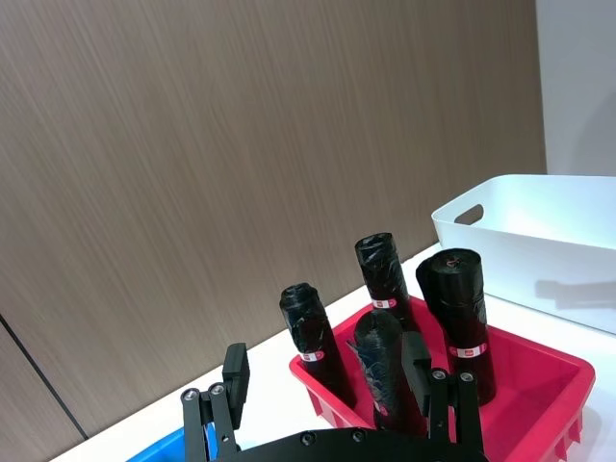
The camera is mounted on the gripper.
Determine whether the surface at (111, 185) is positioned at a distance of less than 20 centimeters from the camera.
No
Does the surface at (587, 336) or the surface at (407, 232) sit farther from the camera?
The surface at (407, 232)
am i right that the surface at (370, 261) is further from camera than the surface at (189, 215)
No
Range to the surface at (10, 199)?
43.3 centimeters
